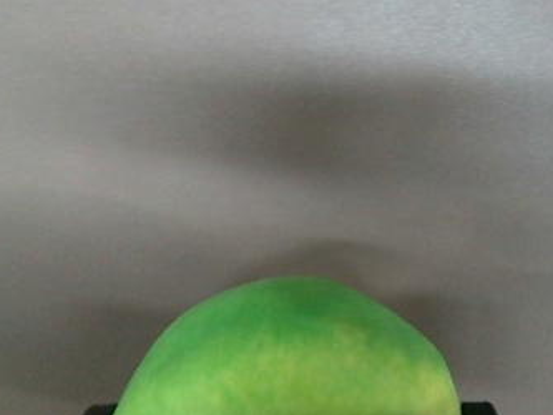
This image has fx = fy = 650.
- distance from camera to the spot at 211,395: 4.9 in
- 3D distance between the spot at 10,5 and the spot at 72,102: 1.5 in
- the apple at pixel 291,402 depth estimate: 4.8 in
